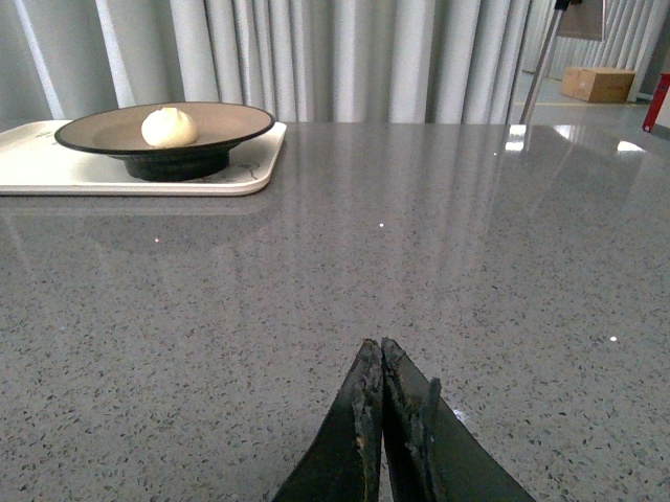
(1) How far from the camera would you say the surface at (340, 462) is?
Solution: Close to 6.2 cm.
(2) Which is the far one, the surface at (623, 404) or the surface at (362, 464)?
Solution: The surface at (623, 404), I'd say.
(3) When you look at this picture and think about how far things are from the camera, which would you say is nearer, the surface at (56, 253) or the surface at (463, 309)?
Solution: the surface at (463, 309)
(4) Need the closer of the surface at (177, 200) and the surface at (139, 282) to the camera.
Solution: Going with the surface at (139, 282).
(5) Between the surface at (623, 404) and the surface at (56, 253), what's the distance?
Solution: Roughly 37.7 cm.
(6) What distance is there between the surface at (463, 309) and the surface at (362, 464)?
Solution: It's about 21.1 cm.
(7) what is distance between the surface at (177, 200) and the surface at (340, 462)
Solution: Best guess: 38.8 cm.
